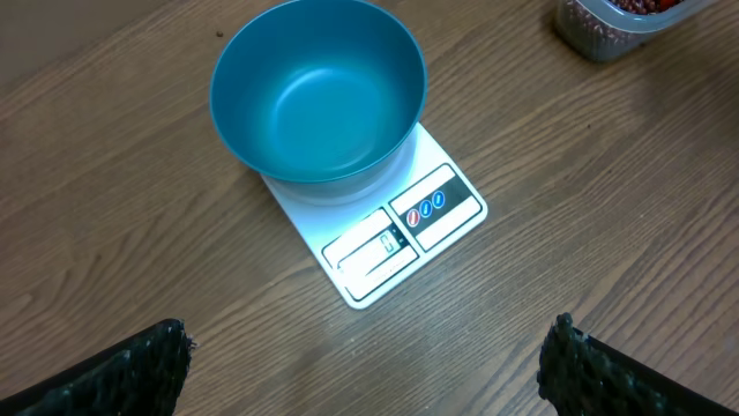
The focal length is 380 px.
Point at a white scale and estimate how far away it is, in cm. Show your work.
Position in the image: (375, 230)
Opposite edges: (308, 246), (446, 152)
Apparent size = √((446 − 308)² + (246 − 152)²) = 167 px
Actual size ≈ 15.3 cm
Depth = focal length × actual size / apparent size = 380 × 15.3 / 167 = 34.8 cm
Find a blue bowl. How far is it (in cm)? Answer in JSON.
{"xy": [319, 81], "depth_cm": 35.6}
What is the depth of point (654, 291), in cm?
32.3
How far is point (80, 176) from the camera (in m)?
0.388
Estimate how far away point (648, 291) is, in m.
0.323
